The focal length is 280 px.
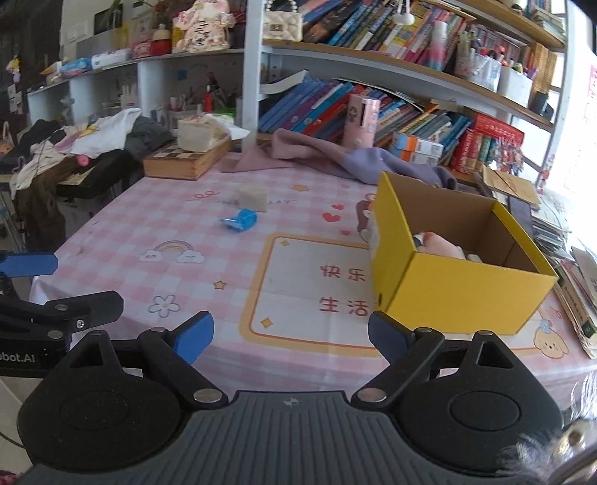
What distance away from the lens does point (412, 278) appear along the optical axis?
0.876ft

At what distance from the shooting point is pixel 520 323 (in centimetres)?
28.8

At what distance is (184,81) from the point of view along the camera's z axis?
0.916 m

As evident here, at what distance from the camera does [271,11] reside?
1.799 feet

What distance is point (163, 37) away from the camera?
2.046 feet

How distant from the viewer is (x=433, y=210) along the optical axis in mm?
439

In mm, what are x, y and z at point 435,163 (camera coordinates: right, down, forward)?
(434, -251, 717)

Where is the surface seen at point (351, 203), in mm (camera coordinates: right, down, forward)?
(131, -94, 570)

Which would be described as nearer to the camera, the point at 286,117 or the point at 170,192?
the point at 170,192

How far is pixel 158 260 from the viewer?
383 millimetres

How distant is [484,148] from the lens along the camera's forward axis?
2.441ft

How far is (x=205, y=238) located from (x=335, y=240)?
0.213 m

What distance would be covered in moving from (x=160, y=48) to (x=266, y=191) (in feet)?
2.175

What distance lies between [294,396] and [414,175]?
0.724m

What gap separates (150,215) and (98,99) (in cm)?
96.8

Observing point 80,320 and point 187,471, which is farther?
point 80,320

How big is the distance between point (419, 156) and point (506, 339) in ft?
1.885

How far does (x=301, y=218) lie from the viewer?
19.91 inches

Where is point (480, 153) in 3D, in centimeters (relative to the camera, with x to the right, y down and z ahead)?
(66.4, -32.9, 76.0)

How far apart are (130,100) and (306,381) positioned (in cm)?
106.1

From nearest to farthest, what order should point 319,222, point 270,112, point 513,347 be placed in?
1. point 513,347
2. point 319,222
3. point 270,112

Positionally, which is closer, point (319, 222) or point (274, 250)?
point (274, 250)

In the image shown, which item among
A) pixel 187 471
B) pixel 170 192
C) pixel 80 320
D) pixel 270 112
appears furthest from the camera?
pixel 270 112
